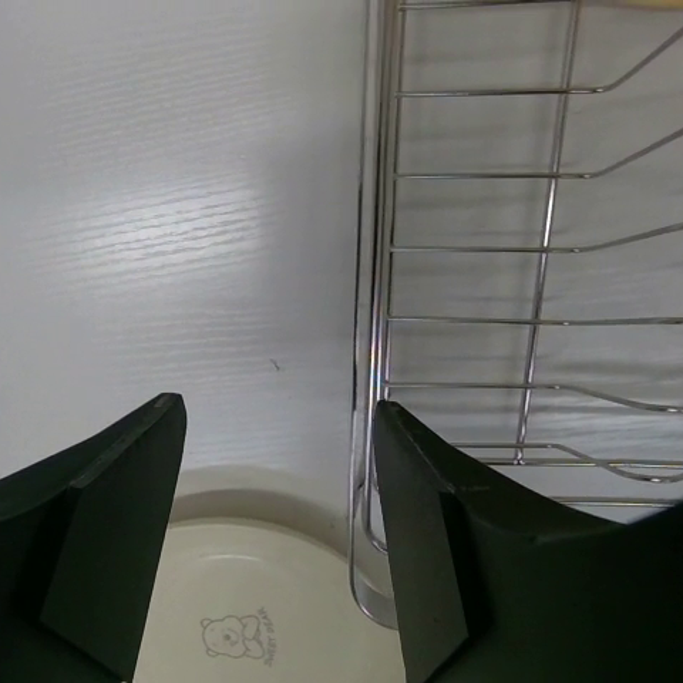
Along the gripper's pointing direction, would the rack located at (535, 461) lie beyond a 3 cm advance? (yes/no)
yes
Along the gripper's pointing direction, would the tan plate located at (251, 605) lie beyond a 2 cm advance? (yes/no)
no
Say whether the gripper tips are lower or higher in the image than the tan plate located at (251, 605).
The gripper tips are higher in the image.
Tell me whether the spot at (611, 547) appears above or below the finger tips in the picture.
The spot at (611, 547) appears below the finger tips in the picture.
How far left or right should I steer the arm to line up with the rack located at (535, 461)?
Just about 12.8 cm right.
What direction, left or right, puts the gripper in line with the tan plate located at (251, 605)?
It's left for the tan plate located at (251, 605).
